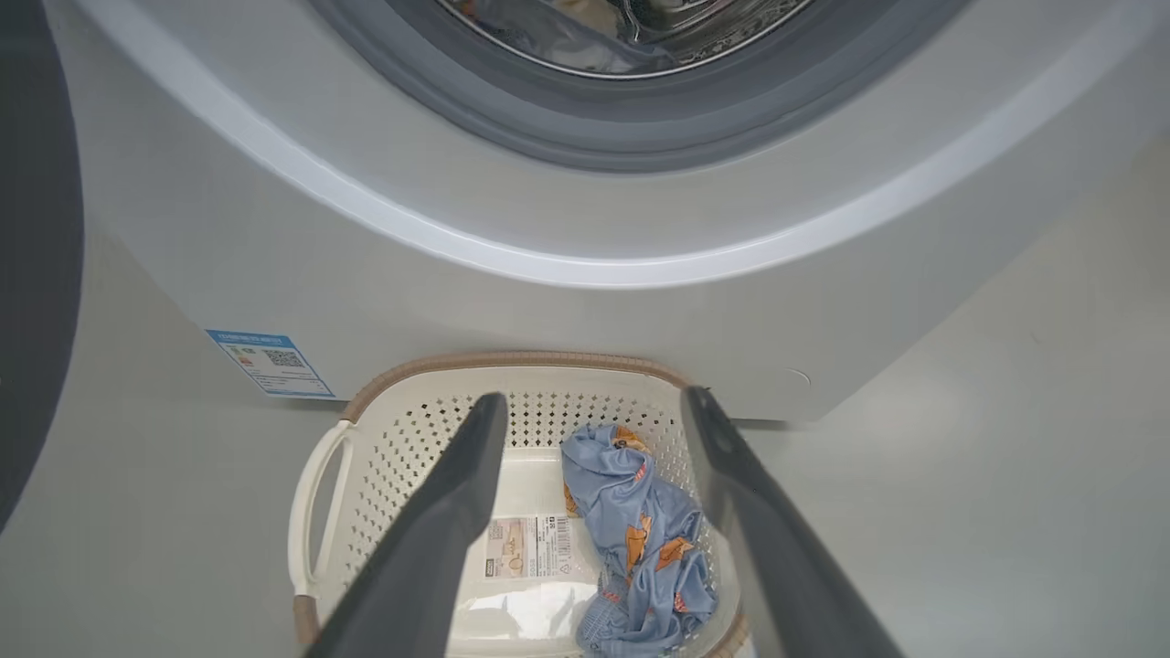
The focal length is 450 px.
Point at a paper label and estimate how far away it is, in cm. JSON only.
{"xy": [530, 546], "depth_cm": 39.9}
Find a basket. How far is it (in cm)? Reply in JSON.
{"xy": [567, 389], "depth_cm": 38.7}
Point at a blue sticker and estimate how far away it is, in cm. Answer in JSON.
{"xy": [266, 355], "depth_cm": 37.0}
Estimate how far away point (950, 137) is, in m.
0.238
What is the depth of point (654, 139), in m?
0.241
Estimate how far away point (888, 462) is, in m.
0.513
